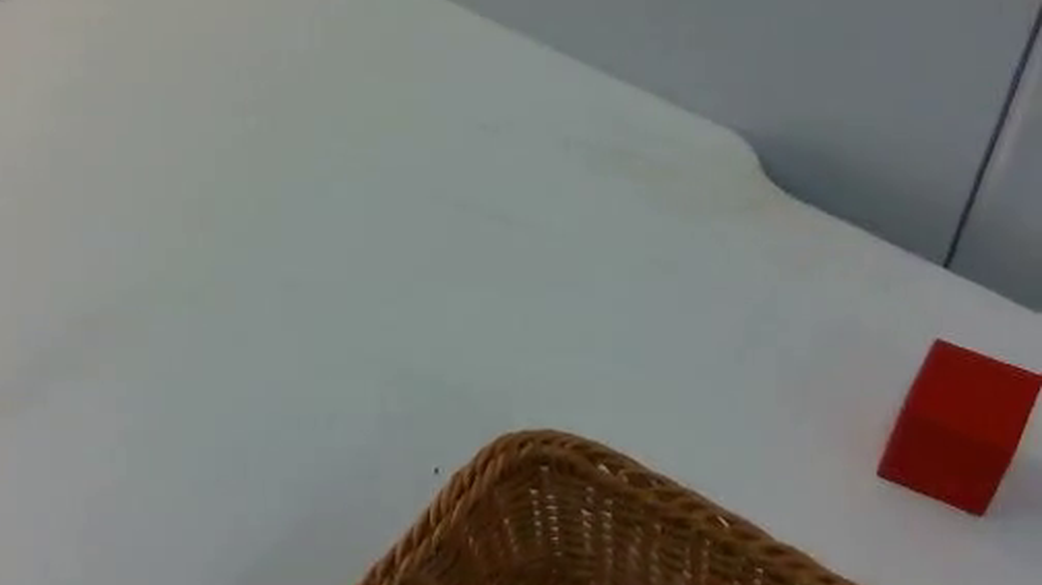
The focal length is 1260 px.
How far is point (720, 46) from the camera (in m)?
0.734
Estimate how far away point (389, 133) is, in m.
0.781
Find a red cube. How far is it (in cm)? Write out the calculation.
Pixel: (956, 426)
Opposite edges: (931, 496), (988, 356)
Apparent size = sqrt((988 - 931)^2 + (496 - 356)^2) = 151 px
Real size ≈ 6.7 cm
Distance from the camera = focal length * real size / apparent size = 1260 * 6.7 / 151 = 55.9 cm
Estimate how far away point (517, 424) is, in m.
0.622
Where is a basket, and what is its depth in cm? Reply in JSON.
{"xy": [588, 474], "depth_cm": 51.9}
